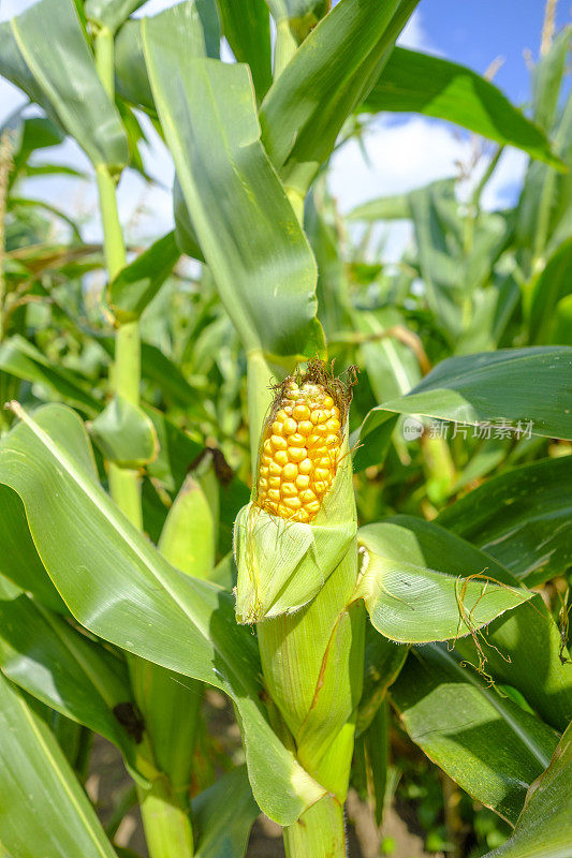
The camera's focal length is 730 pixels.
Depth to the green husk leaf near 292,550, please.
roughly 38.8 centimetres
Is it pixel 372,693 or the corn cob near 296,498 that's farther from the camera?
pixel 372,693
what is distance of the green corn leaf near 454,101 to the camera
roughly 62.2 centimetres
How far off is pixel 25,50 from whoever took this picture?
roughly 56.1 centimetres
